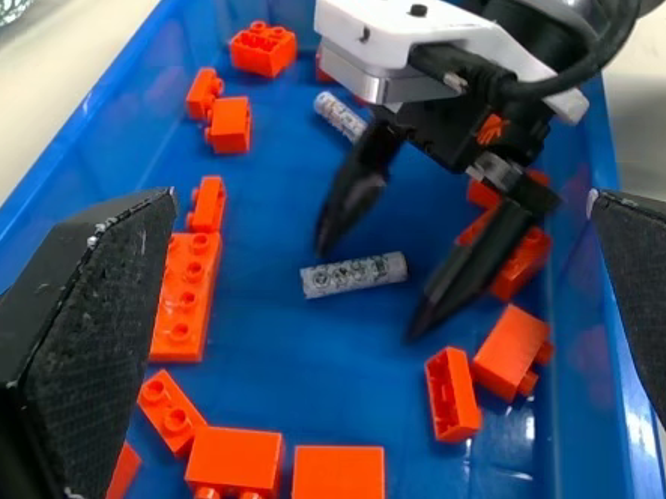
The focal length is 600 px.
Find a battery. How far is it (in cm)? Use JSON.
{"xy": [333, 278], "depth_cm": 25.5}
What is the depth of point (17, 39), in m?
0.445
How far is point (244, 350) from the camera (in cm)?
24.3
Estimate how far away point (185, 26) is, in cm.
35.1
